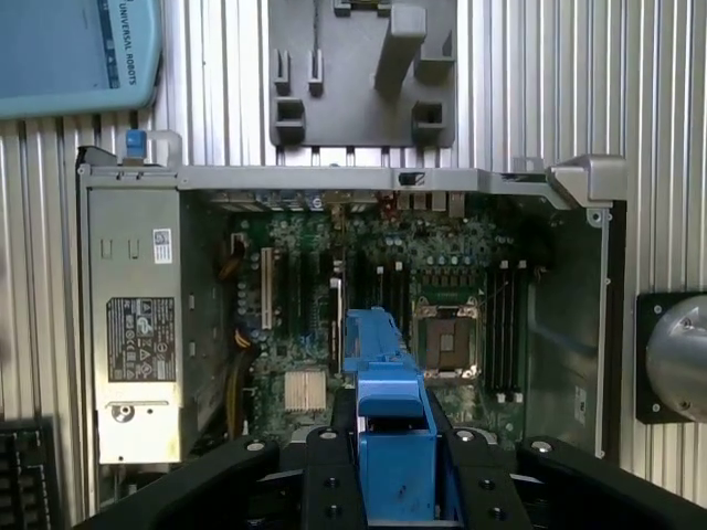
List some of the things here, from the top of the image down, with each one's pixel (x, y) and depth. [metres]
1. round silver metal object: [676, 349], 0.489 m
2. round silver metal object: [125, 413], 0.328 m

